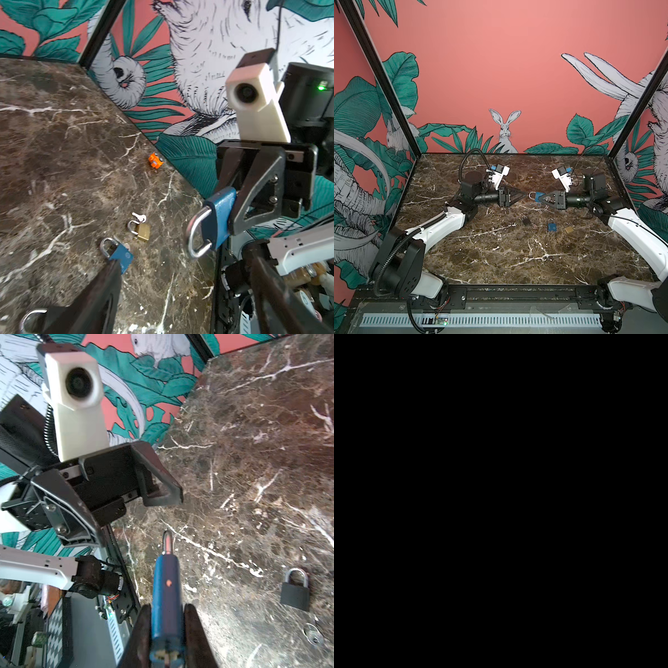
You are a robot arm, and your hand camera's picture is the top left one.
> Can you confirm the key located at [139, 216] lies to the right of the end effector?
No
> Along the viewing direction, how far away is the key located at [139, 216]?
42.5 cm
